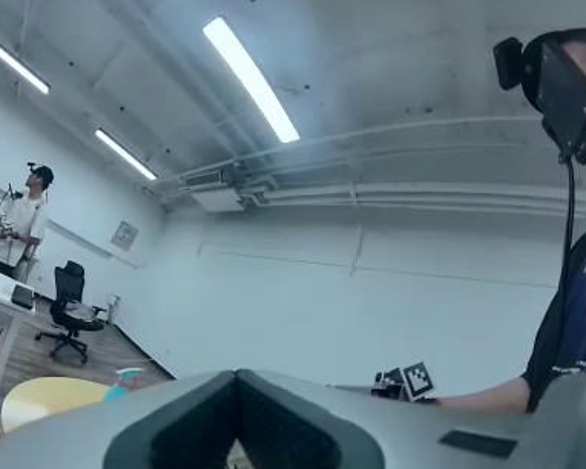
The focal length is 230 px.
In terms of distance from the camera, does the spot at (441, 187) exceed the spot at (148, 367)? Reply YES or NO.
NO

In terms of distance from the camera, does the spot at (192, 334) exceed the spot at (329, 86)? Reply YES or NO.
YES

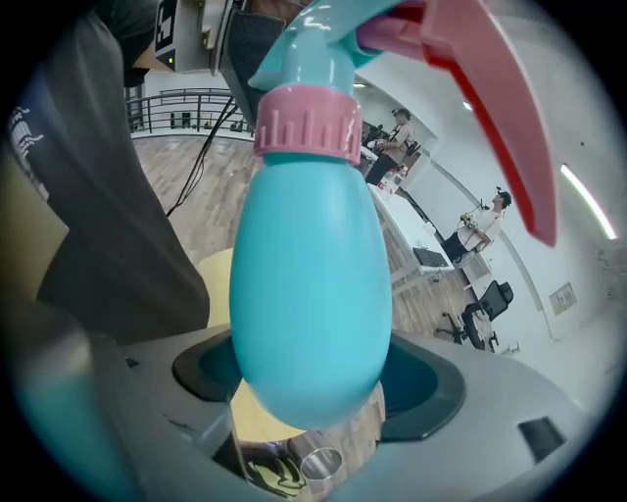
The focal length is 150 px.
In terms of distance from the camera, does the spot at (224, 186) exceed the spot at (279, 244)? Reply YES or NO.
YES

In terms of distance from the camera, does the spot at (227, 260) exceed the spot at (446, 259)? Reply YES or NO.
NO

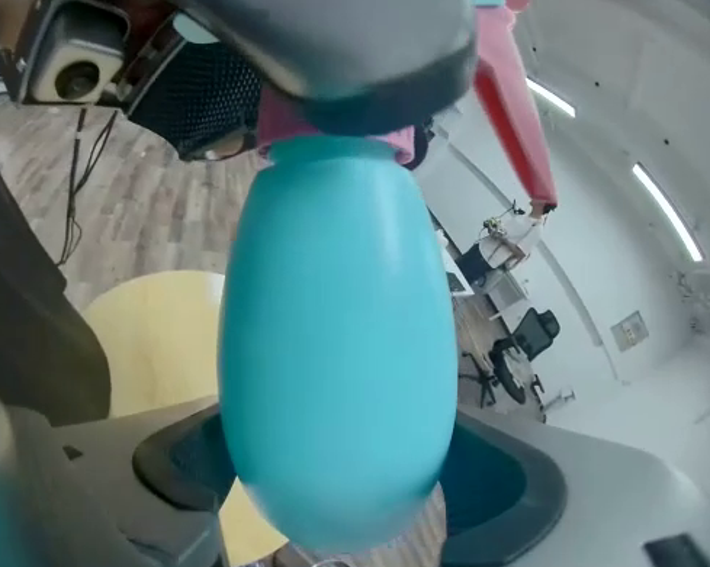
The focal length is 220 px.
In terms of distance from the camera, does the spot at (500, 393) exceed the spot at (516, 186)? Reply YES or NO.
NO

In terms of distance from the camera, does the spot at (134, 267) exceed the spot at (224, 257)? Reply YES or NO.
NO

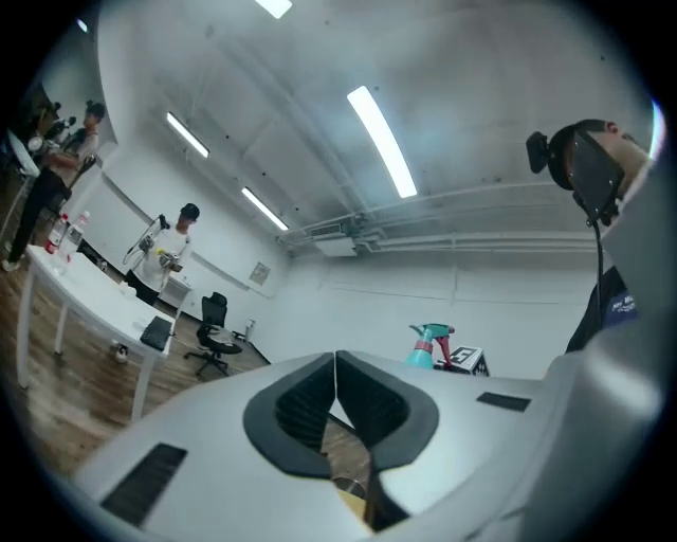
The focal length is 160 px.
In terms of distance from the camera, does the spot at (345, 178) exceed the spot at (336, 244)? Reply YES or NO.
NO

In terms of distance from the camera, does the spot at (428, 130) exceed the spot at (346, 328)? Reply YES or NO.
NO

